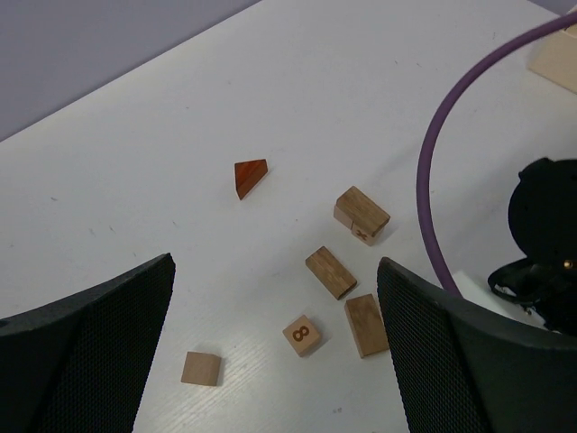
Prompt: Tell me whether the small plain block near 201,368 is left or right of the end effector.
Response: The answer is left.

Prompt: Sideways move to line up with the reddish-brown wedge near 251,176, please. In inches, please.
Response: Roughly 1.8in to the left for the reddish-brown wedge near 251,176.

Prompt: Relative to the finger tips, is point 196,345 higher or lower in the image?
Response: In the image, point 196,345 appears lower than the finger tips.

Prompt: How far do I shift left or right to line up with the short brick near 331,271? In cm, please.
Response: It's 5.6cm to the right.

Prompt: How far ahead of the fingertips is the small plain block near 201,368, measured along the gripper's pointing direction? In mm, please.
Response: 29mm ahead.

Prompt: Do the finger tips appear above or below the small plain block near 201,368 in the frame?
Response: In the frame, the finger tips are above the small plain block near 201,368.

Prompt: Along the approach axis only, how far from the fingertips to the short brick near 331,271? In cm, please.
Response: 13.5cm more.

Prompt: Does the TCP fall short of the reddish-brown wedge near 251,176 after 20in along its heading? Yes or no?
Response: no

